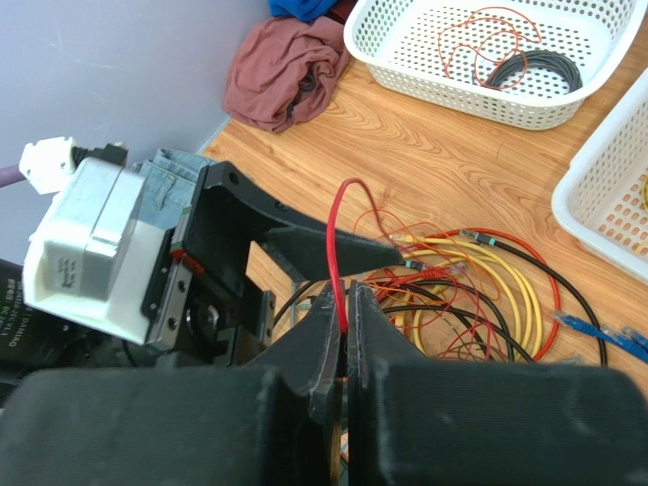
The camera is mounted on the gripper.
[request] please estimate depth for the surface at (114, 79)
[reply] Roughly 0.635 meters
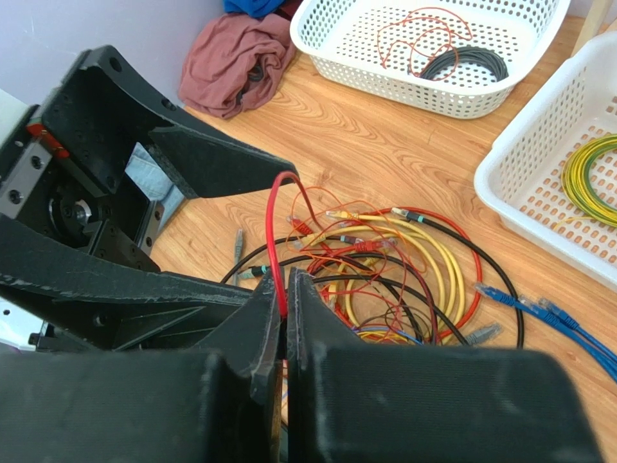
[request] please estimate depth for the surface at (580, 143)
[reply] Roughly 0.538 meters
